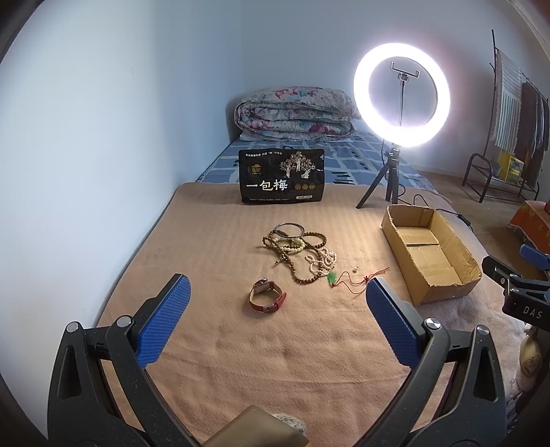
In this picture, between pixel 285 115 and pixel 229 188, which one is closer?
pixel 229 188

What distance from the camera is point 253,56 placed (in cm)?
128.8

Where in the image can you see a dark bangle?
(289, 229)

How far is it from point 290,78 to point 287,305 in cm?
160.0

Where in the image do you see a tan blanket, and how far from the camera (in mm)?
(275, 360), 259 mm

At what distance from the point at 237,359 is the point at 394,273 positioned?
33.8 cm

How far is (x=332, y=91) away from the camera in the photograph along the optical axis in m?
1.042

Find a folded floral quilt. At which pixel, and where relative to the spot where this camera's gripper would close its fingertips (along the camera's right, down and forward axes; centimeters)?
(295, 115), offset (11.1, -62.0, 98.7)

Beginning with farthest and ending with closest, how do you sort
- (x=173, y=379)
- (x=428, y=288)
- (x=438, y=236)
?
(x=438, y=236)
(x=428, y=288)
(x=173, y=379)

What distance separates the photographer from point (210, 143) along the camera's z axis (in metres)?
0.931

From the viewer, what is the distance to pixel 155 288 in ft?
1.168

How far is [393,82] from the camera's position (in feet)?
1.204

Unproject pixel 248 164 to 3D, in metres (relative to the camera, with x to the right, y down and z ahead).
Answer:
(-0.075, -0.141, 0.553)

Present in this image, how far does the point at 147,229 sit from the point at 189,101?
49.7 centimetres

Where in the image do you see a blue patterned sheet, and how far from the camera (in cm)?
(343, 154), 101.4 cm

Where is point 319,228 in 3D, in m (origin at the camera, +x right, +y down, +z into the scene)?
(0.106, 0.028, 0.510)

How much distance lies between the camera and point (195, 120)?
0.742m

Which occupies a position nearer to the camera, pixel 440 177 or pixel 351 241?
pixel 351 241

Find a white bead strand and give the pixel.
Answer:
(321,261)

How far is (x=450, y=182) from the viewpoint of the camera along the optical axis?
151.6cm

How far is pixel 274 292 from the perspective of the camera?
36.2 cm

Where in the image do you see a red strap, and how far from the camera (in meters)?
(267, 300), 0.349 meters

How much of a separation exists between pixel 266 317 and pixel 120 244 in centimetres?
36.5
